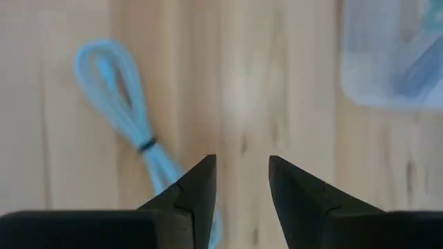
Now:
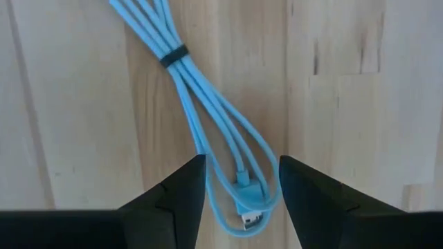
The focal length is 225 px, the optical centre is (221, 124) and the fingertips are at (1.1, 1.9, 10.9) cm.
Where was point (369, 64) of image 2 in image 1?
[281, 142]
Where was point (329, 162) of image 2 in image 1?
[257, 222]
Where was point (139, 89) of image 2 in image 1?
[122, 168]
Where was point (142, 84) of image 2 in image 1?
[124, 164]
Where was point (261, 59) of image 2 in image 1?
[206, 146]
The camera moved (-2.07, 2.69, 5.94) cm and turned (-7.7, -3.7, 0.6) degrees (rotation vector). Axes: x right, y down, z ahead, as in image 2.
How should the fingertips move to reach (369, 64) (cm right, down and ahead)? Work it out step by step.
Same point in image 1: (281, 142)
Lens distortion: small
Corrected for the turn = (281, 142) rotated by (7.7, 3.7, -0.6) degrees = (297, 111)
Shift in x = 297 - 369 = -72 px
Pixels from centre = 297 - 221 = 76 px
Depth = (focal length * move right - pixels from centre * move ahead) / shift = (225 * (-2.07) - 76 * 5.94) / (-72) = (-465.75 - 451.44) / (-72) = -917.19 / (-72) = 12.7 cm
Right of the camera = (x - centre x) * depth / focal length = (369 - 221) * 12.7 / 225 = 8.4 cm
Down from the camera = (y - centre y) * depth / focal length = (64 - 124) * 12.7 / 225 = -3.4 cm
From the fingertips = (right, down, depth) - fingertips = (8.4, -3.4, 12.7) - (1.1, 1.9, 10.9) = (7.3, -5.3, 1.8) cm
Between the fingers? no
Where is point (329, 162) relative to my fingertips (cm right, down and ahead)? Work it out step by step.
Same point in image 1: (257, 222)
Lens distortion: small
Corrected for the turn = (257, 222) rotated by (7.7, 3.7, -0.6) degrees = (271, 188)
Shift in x = 271 - 329 = -58 px
Pixels from centre = 271 - 221 = 50 px
Depth = (focal length * move right - pixels from centre * move ahead) / shift = (225 * (-2.07) - 50 * 5.94) / (-58) = (-465.75 - 297) / (-58) = -762.75 / (-58) = 13.2 cm
Right of the camera = (x - centre x) * depth / focal length = (329 - 221) * 13.2 / 225 = 6.3 cm
Down from the camera = (y - centre y) * depth / focal length = (162 - 124) * 13.2 / 225 = 2.2 cm
From the fingertips = (right, down, depth) - fingertips = (6.3, 2.2, 13.2) - (1.1, 1.9, 10.9) = (5.2, 0.3, 2.3) cm
Between the fingers? no
